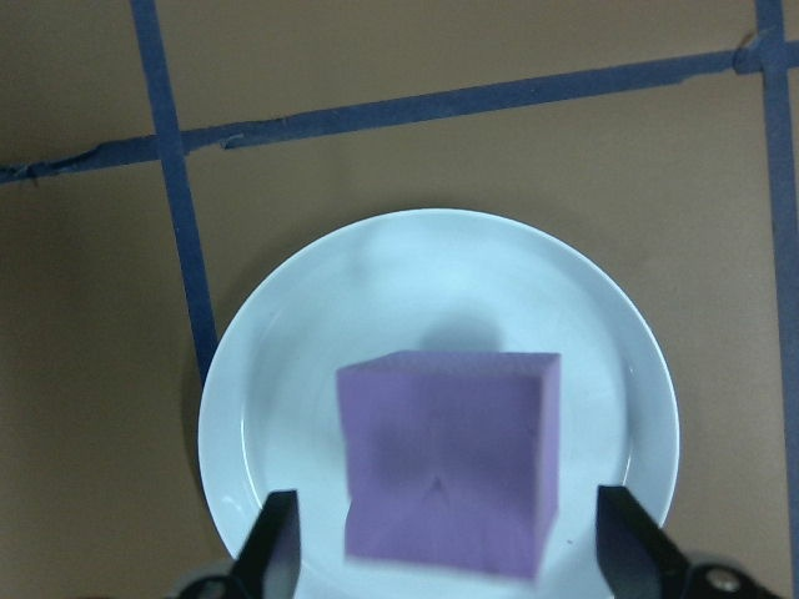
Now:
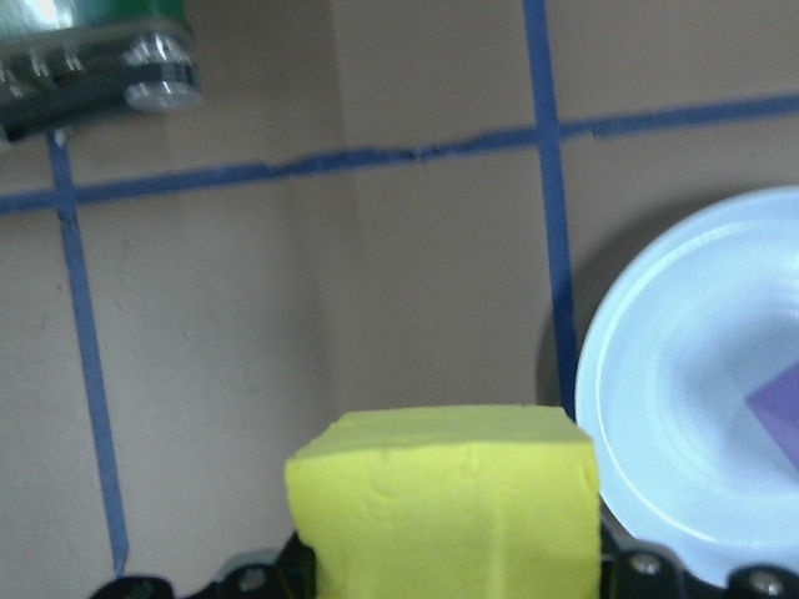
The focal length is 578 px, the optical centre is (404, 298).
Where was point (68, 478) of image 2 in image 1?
out of view
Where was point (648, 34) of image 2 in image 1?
[271, 29]
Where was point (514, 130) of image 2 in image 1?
[132, 141]
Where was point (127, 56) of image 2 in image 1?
out of view
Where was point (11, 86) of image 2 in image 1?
out of view
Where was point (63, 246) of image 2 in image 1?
out of view
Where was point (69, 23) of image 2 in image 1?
out of view
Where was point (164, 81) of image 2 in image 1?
out of view
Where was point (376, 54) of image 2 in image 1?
out of view
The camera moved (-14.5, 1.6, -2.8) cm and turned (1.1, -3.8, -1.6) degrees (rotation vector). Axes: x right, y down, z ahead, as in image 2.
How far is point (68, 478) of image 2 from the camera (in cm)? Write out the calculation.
Same point in image 1: out of view, so can't triangulate
Estimated depth ~ 30.9 cm
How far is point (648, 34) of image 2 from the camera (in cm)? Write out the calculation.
Same point in image 1: (271, 29)
Lens distortion: small
Corrected for the turn = (271, 29) rotated by (-1.1, 3.8, 1.6) degrees = (319, 43)
Parallax in x = 319 - 648 = -329 px
Pixels from centre = 319 - 404 = -85 px
Depth = (focal length * move right - pixels from centre * move ahead) / parallax = (578 * (-14.5) - (-85) * (-2.8)) / (-329) = (-8381 - 238) / (-329) = -8619 / (-329) = 26.2 cm
